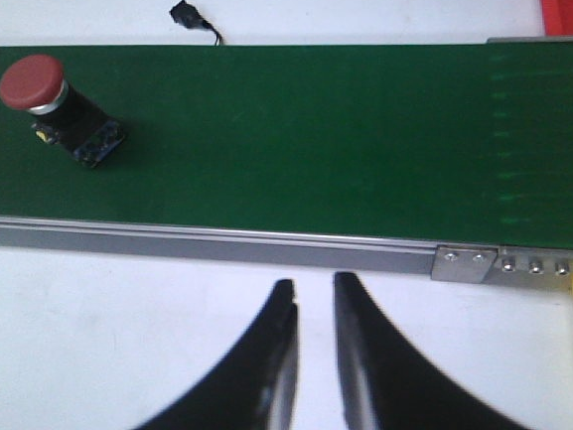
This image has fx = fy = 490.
fingertip-to-red button distance - 24.7 cm.
